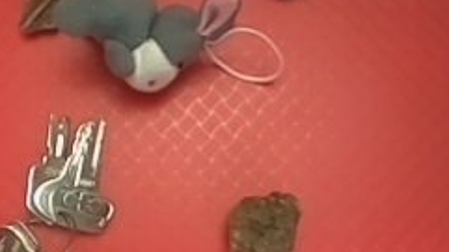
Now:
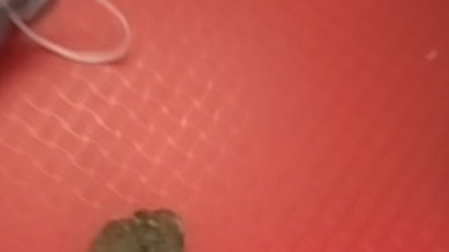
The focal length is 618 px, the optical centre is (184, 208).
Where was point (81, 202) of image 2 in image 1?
[225, 179]
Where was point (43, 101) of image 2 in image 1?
[210, 103]
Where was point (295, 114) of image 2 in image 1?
[390, 143]
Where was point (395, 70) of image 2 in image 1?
out of view
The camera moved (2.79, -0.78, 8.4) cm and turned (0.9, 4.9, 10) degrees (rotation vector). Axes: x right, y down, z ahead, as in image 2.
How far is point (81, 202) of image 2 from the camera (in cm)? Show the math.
Same point in image 1: (225, 179)
Lens distortion: small
With the camera's turn undone = (225, 179) rotated by (-0.9, -4.9, -10) degrees = (168, 187)
Disparity in x = 168 - 81 = 87 px
Pixels from centre = 168 - 184 = -16 px
Depth = (focal length * move right - pixels from centre * move ahead) / disparity = (618 * 2.79 - (-16) * 8.4) / 87 = (1724.22 - (-134.4)) / 87 = 1858.62 / 87 = 21.4 cm
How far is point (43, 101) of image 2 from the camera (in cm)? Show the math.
Same point in image 1: (210, 103)
Lens distortion: small
With the camera's turn undone = (210, 103) rotated by (-0.9, -4.9, -10) degrees = (140, 114)
Disparity in x = 140 - 43 = 97 px
Pixels from centre = 140 - 184 = -44 px
Depth = (focal length * move right - pixels from centre * move ahead) / disparity = (618 * 2.79 - (-44) * 8.4) / 97 = (1724.22 - (-369.6)) / 97 = 2093.82 / 97 = 21.6 cm
